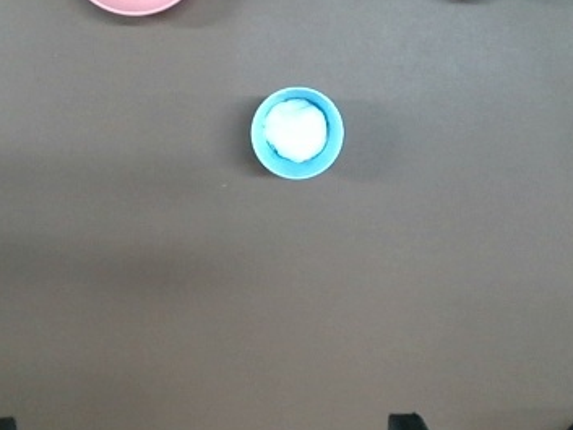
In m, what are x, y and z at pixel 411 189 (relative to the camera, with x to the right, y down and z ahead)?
(0.119, -0.025, 0.611)

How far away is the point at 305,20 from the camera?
58.1 centimetres

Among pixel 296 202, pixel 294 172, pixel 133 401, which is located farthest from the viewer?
pixel 133 401

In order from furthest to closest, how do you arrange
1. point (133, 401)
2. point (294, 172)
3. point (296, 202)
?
1. point (133, 401)
2. point (296, 202)
3. point (294, 172)

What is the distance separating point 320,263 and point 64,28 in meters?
0.336

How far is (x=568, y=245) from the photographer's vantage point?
621 millimetres

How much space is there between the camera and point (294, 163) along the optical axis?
58.5cm

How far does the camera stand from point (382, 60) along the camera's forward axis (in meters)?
0.588

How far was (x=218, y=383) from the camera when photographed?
65.1 cm

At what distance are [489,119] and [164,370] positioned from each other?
1.335ft

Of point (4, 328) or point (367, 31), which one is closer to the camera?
point (367, 31)

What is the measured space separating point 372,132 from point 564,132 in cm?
17.8

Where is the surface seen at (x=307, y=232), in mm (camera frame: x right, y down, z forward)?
(20, 17, 620)

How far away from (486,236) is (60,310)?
0.432 meters

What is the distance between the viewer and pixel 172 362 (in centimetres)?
64.7

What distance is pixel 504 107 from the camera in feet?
1.955

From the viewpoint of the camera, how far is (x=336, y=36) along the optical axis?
1.915ft

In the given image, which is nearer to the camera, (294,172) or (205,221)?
(294,172)

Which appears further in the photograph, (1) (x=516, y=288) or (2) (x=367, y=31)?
(1) (x=516, y=288)

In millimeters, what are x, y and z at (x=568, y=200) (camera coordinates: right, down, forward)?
(268, -14, 612)

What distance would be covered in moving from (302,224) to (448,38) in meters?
0.221

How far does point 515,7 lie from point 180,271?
0.403 metres

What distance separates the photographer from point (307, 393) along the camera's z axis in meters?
0.653
